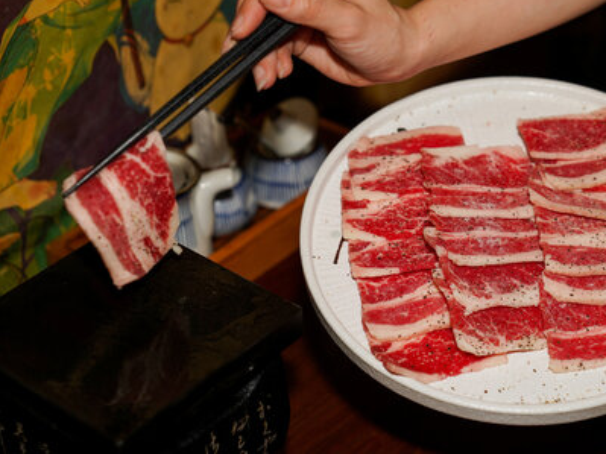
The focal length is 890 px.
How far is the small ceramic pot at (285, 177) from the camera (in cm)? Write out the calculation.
Endpoints: (245, 161), (323, 160)
Physical size ≈ 6.7 cm
Size in the image = √((323 − 245)² + (161 − 160)²) = 78 px
Distance = focal length × physical size / size in the image = 890 × 6.7 / 78 = 76.4 cm
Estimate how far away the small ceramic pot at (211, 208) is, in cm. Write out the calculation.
Endpoints: (183, 151), (183, 246)
Physical size ≈ 7.2 cm
Size in the image = 246 − 151 = 95 px
Distance = focal length × physical size / size in the image = 890 × 7.2 / 95 = 67.5 cm
